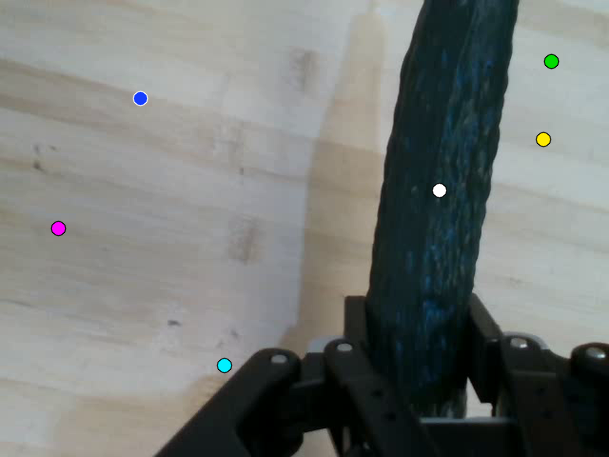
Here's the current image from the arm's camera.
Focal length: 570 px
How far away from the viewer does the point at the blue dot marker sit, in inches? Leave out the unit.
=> 11.3
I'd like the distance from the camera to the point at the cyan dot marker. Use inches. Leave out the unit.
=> 10.3
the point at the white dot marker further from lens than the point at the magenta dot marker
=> No
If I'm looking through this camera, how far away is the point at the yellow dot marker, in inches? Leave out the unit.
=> 12.3
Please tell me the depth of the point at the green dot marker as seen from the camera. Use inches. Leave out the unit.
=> 12.8
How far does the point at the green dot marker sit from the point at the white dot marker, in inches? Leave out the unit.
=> 8.6
